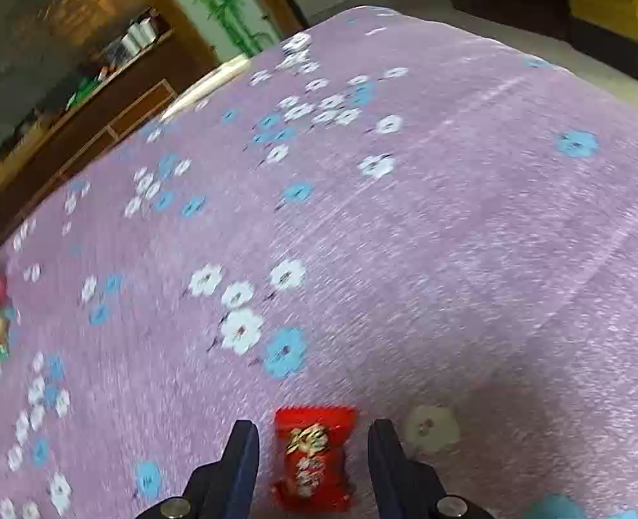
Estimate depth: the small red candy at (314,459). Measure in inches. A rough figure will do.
5 inches
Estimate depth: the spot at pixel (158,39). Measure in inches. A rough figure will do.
36 inches
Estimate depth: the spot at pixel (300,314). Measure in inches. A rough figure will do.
7 inches
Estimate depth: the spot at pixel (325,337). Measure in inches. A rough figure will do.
6 inches
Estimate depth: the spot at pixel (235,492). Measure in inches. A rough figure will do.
3 inches
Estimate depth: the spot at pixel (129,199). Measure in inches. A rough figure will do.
15 inches
